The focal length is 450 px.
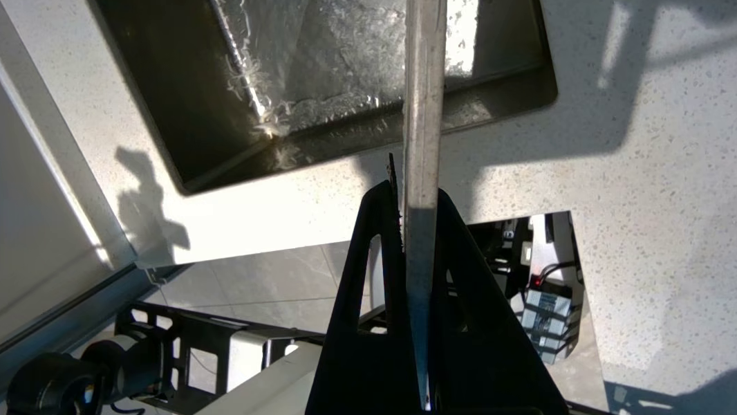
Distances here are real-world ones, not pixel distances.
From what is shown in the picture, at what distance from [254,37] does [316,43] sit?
0.14 meters

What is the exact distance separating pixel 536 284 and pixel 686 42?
86.3cm

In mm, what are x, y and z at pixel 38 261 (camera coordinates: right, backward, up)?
(-520, -680, -85)

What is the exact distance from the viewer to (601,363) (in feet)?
1.56

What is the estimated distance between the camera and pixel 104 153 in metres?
0.66

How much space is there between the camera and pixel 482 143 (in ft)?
1.43

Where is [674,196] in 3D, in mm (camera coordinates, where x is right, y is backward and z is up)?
(272, -392, 10)

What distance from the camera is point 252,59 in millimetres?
784

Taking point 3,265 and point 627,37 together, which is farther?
point 3,265

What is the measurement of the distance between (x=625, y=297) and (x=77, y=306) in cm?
77.0

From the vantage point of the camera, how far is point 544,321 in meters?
1.10

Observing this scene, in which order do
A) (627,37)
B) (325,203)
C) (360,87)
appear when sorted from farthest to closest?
(360,87) > (325,203) > (627,37)

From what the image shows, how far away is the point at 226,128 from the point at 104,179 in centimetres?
20.9

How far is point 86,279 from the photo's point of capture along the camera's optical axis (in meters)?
0.72

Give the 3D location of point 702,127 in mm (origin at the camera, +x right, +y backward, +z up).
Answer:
(278, -367, 67)

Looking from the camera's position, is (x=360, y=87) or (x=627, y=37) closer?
(x=627, y=37)

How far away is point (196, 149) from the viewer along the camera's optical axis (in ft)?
2.26

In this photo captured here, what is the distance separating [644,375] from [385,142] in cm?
37.1

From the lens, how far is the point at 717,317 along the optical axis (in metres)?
0.41

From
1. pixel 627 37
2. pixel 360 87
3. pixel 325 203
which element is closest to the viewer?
pixel 627 37

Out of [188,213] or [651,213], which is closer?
[651,213]

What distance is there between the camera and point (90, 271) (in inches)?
28.93

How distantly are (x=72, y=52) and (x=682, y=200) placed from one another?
75.9cm
